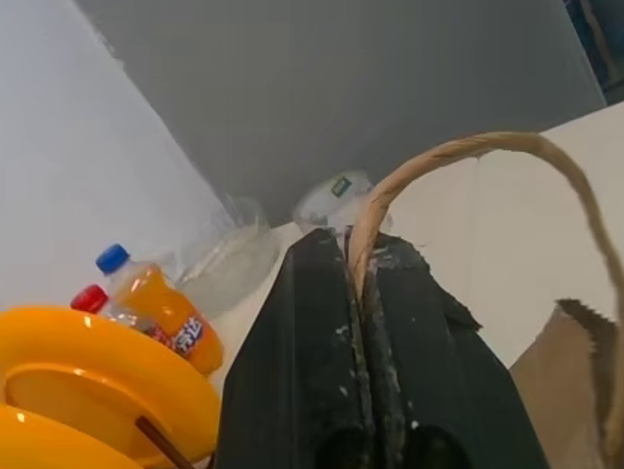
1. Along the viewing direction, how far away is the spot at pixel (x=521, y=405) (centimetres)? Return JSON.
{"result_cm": 6.4}
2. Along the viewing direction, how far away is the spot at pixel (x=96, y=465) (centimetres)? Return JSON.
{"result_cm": 32.1}
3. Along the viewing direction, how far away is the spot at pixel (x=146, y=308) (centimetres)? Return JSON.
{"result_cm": 54.2}
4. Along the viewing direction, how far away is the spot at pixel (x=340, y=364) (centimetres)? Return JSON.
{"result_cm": 6.4}
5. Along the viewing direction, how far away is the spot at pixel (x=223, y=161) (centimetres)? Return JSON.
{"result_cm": 86.5}
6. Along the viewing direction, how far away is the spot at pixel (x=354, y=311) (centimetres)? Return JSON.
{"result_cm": 7.3}
